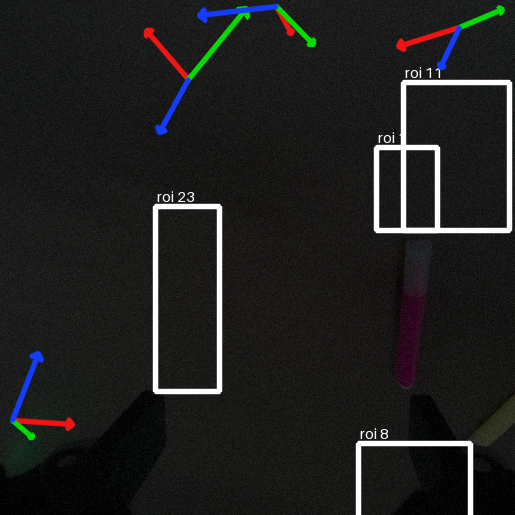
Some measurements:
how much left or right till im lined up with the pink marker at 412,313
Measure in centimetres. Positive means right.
7.6
